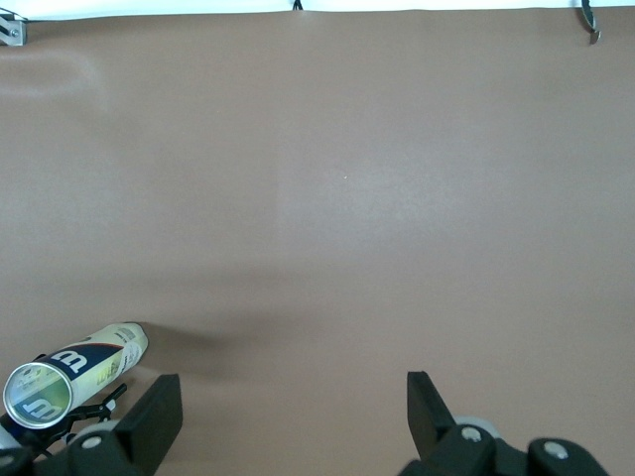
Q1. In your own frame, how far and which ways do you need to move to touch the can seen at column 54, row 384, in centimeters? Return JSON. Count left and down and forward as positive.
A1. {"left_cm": 31.0, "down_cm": 15.0, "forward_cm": 28.7}

